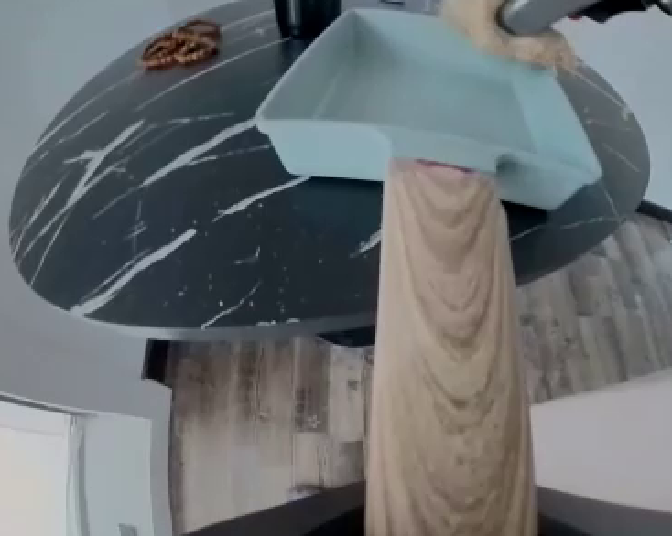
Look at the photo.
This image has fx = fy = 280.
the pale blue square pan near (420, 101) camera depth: 186 millimeters
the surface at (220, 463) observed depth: 737 millimeters
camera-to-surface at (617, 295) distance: 752 millimeters
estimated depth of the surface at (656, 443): 78 millimeters
